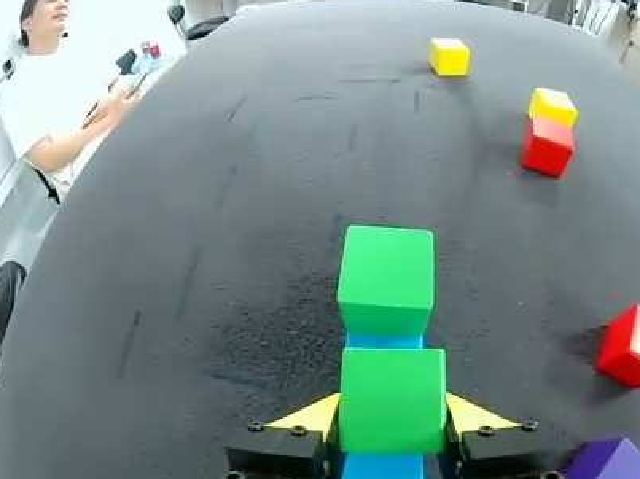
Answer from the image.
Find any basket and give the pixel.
I can't see the basket here.

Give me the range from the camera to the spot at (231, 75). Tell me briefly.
The range from the camera to the spot at (231, 75) is 0.347 m.

